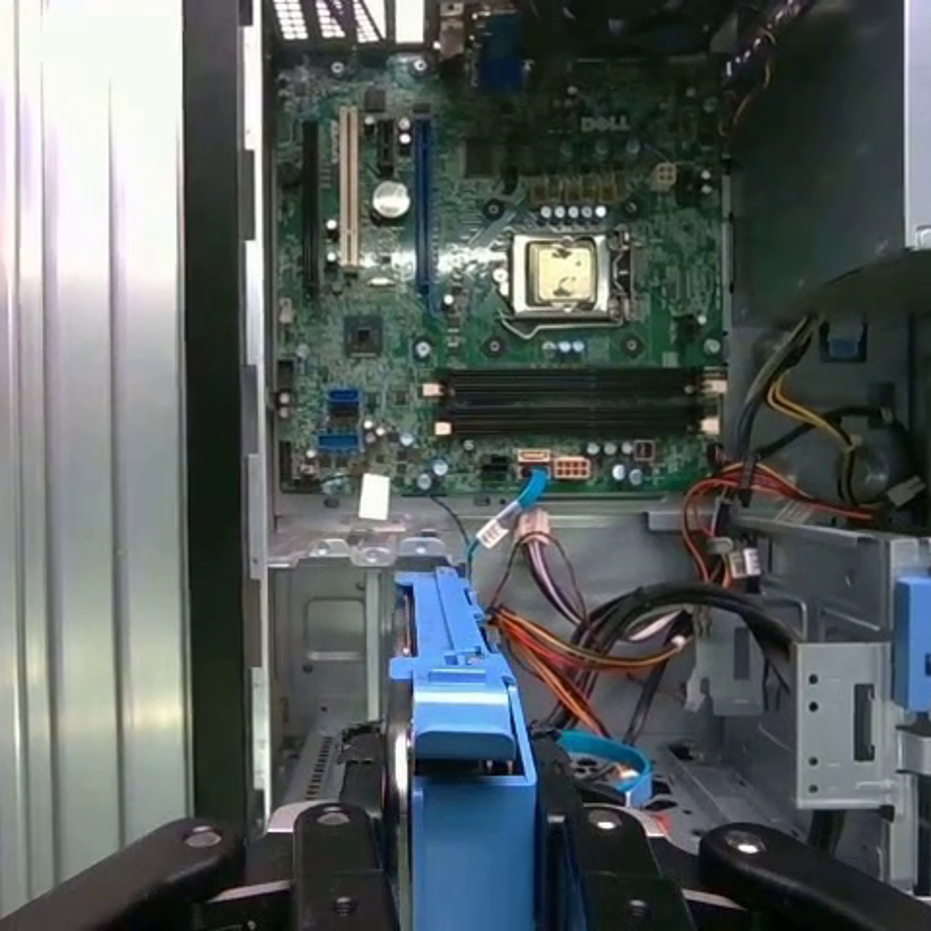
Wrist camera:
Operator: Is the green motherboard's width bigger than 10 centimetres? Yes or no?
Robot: Yes
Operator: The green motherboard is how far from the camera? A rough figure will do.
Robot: 42 centimetres
